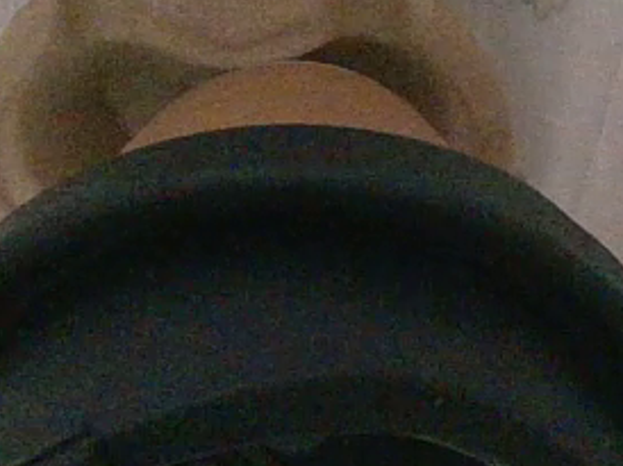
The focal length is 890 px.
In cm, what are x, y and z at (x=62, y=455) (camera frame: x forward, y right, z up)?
(6.5, -1.8, -1.6)

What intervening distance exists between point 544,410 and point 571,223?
0.022 metres

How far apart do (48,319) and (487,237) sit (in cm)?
4.0

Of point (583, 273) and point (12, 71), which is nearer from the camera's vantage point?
point (583, 273)

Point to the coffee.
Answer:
(271, 114)

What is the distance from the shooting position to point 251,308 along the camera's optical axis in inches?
2.78

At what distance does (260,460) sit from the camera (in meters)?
0.067

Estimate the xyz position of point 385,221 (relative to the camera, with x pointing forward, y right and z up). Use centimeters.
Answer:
(7.8, 0.6, 0.1)

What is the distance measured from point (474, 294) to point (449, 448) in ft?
0.048

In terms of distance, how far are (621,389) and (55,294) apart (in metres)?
0.054

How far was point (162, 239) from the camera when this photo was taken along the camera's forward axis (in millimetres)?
78

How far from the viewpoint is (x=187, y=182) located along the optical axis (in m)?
0.075

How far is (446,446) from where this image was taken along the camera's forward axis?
6.6 centimetres

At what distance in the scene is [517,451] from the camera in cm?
6.6

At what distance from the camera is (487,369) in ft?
0.228

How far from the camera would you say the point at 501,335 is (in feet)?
0.245
